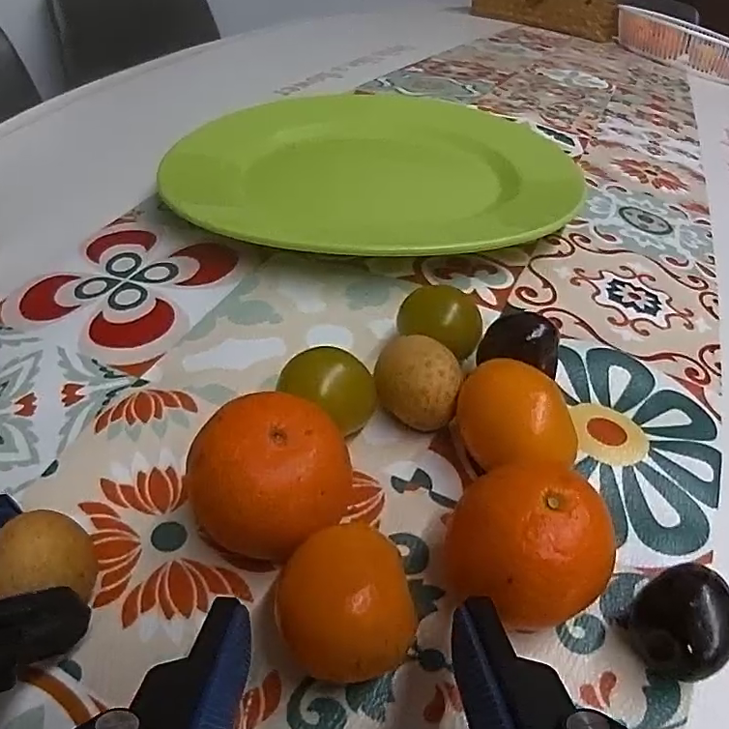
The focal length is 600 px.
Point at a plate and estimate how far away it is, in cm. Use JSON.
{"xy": [372, 173], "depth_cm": 29.0}
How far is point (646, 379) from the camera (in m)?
0.195
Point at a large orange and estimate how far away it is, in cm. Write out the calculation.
Pixel: (271, 478)
Opposite edges: (194, 522), (337, 427)
Apparent span = √((337 - 194)² + (522 - 427)²) = 172 px
Real span ≈ 4.0 cm
Distance from the camera = focal length × real span / apparent span = 600 × 4.0 / 172 = 14.0 cm
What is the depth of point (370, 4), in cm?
162.9
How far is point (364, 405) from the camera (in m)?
0.164
